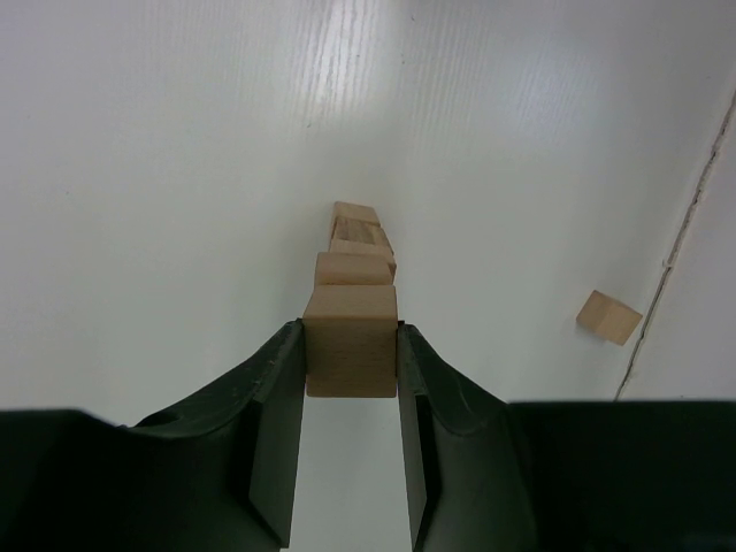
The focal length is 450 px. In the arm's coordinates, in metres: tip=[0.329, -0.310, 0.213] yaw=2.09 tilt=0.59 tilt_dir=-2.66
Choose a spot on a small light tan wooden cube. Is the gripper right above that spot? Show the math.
Small light tan wooden cube: at (338, 269)
Spot straight below the gripper: (351, 332)
Error right in the image ≈ -0.006 m
Error up in the image ≈ 0.010 m
Image right, in the arm's axes = (cos(yaw), sin(yaw)) = (cos(2.09), sin(2.09)) = (-0.496, 0.868)
Image up, in the arm's axes = (-sin(yaw), cos(yaw)) = (-0.868, -0.496)
Move = error right · image right + error up · image up = -0.006 · (-0.496, 0.868) + 0.010 · (-0.868, -0.496) = (-0.006, -0.010) m
New position = tip + move = (0.329, -0.310) + (-0.006, -0.010) = (0.323, -0.320) m
Length of the move = √((-0.006)² + (-0.010)²) = 0.012 m
Lined up (within 0.02 m)? 0.012 < 0.02, so yes
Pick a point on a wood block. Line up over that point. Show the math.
Wood block: at (604, 315)
Spot straight below the gripper: (351, 332)
Error right in the image ≈ 0.194 m
Error up in the image ≈ -0.070 m, after correcting for the viewing angle (in raw pixels, the point is above the landing spot)
Image right, in the arm's axes = (cos(yaw), sin(yaw)) = (cos(2.09), sin(2.09)) = (-0.496, 0.868)
Image up, in the arm's axes = (-sin(yaw), cos(yaw)) = (-0.868, -0.496)
Move = error right · image right + error up · image up = 0.194 · (-0.496, 0.868) + (-0.070) · (-0.868, -0.496) = (-0.035, 0.203) m
New position = tip + move = (0.329, -0.310) + (-0.035, 0.203) = (0.294, -0.107) m
Length of the move = √((-0.035)² + 0.203²) = 0.206 m
Lined up to begin with (within 0.02 m)? 0.206 ≥ 0.02, so no
